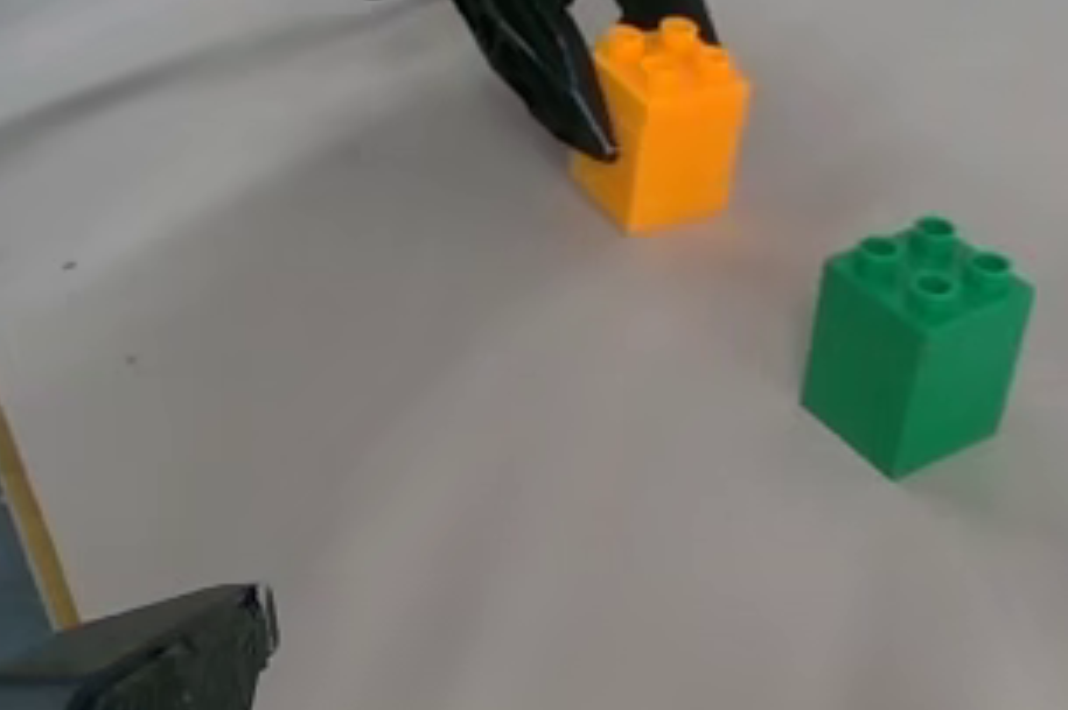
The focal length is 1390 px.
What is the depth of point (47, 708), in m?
0.07
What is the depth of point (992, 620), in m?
0.26
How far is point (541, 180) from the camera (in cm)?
37.0
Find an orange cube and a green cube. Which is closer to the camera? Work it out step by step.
Orange cube: at (660, 117), depth ≈ 33.6 cm
Green cube: at (922, 344), depth ≈ 27.1 cm
Compare the depths: 27.1 < 33.6
Closer: green cube
